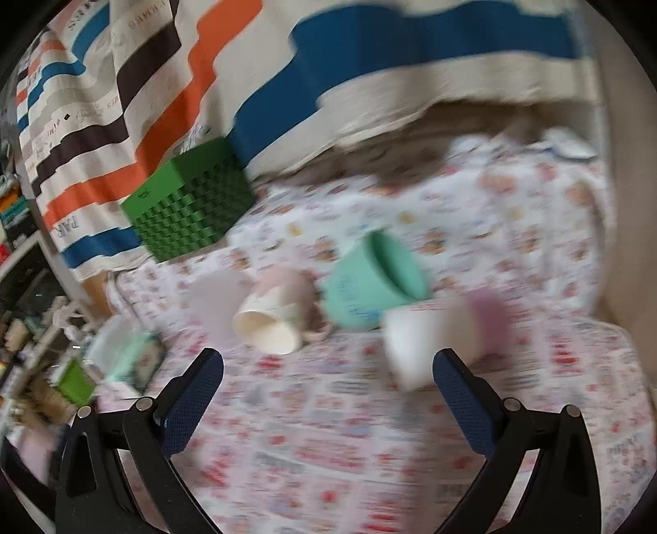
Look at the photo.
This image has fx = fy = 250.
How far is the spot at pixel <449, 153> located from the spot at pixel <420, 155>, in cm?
The Euclidean distance from the spot at pixel <449, 153> to the spot at pixel <420, 155> measures 4.1 cm.
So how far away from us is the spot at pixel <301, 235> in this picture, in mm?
In this image, the depth of the spot at pixel <301, 235> is roughly 309 mm.
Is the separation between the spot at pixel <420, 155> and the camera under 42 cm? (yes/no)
Yes
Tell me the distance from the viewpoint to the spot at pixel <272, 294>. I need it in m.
From where the picture was taken, the spot at pixel <272, 294> is about 0.293 m away.
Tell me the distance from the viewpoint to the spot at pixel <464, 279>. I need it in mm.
The distance between the lens and the spot at pixel <464, 279> is 295 mm.
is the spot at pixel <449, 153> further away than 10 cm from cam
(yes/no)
Yes
